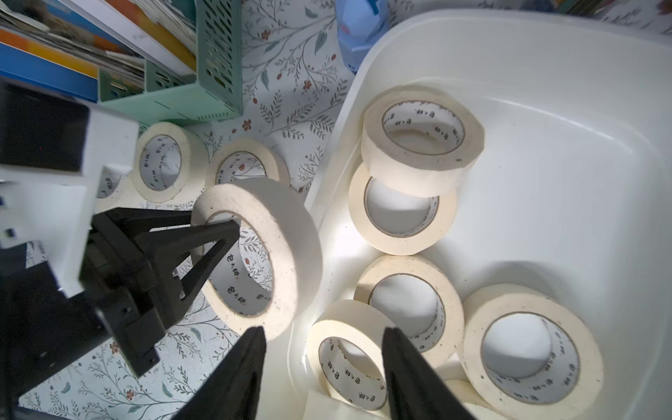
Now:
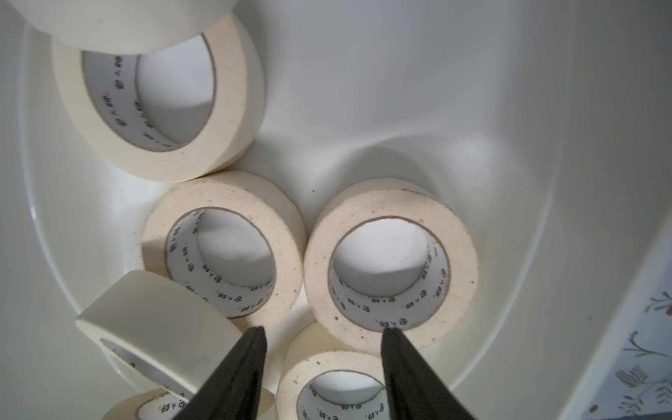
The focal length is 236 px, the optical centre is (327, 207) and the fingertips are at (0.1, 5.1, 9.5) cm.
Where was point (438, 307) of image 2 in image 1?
[568, 393]
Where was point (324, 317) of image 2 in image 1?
[472, 373]
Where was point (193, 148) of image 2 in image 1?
[412, 239]
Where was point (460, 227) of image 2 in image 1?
[589, 335]
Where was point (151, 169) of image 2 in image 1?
[382, 243]
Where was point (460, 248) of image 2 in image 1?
[589, 351]
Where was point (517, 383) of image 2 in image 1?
out of view
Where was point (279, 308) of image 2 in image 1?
[440, 355]
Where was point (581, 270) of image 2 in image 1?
out of view
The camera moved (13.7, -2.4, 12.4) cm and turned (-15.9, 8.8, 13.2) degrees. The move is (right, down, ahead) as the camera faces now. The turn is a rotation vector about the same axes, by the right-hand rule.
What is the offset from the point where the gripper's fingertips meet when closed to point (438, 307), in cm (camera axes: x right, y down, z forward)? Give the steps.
Same point in image 1: (568, 393)
Lens distortion: small
With the camera's turn undone = (568, 393) rotated by (15.9, -8.8, -13.2) degrees = (502, 250)
Shift in x = 502 − 438 = 64 px
Pixels from centre = 502 − 327 = 175 px
Depth = (focal length × move right − pixels from centre × move ahead) / shift = (236 × 13.7 − 175 × 12.4) / 64 = (3233.2 − 2170) / 64 = 1063.2 / 64 = 16.6 cm
Right of the camera ≈ 7.8 cm
Down from the camera ≈ 6.6 cm
Offset = (right, down, depth) − fingertips = (7.8, 6.6, 16.6) − (0.1, 5.1, 9.5) = (7.7, 1.5, 7.1) cm
Between the fingers? no
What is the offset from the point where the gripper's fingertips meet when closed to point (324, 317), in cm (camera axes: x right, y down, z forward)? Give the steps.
Same point in image 1: (472, 373)
Lens distortion: small
With the camera's turn undone = (472, 373) rotated by (15.9, -8.8, -13.2) degrees = (434, 256)
Shift in x = 434 − 324 = 110 px
Pixels from centre = 434 − 327 = 107 px
Depth = (focal length × move right − pixels from centre × move ahead) / shift = (236 × 13.7 − 107 × 12.4) / 110 = (3233.2 − 1326.8) / 110 = 1906.4 / 110 = 17.3 cm
Right of the camera ≈ -0.2 cm
Down from the camera ≈ 7.6 cm
Offset = (right, down, depth) − fingertips = (-0.2, 7.6, 17.3) − (0.1, 5.1, 9.5) = (-0.3, 2.5, 7.8) cm
Between the fingers? no
